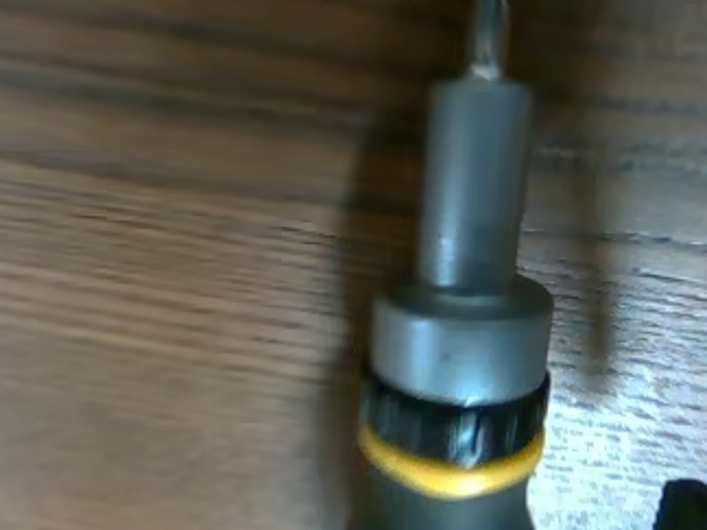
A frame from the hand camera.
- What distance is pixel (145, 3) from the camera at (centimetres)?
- 8.6 cm
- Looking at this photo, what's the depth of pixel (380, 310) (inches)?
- 3.4 in
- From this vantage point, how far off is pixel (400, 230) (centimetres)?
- 9.9 cm
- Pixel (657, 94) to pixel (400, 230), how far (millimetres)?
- 37 mm
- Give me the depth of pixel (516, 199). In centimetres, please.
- 8.4 cm
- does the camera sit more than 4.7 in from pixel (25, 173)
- No
